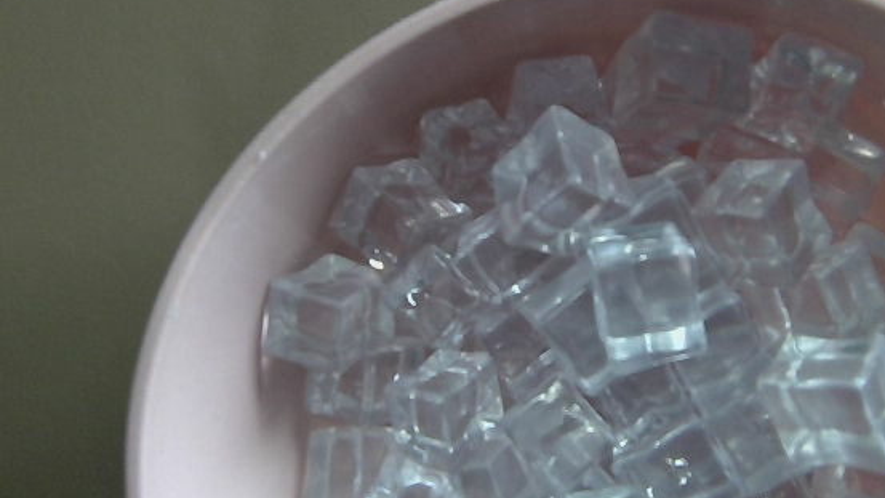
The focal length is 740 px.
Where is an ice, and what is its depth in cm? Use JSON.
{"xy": [392, 208], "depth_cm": 18.1}
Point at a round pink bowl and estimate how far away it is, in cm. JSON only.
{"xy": [215, 426], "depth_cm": 16.0}
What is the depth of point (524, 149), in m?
0.165
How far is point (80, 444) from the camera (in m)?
0.237
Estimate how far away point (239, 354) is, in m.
0.167
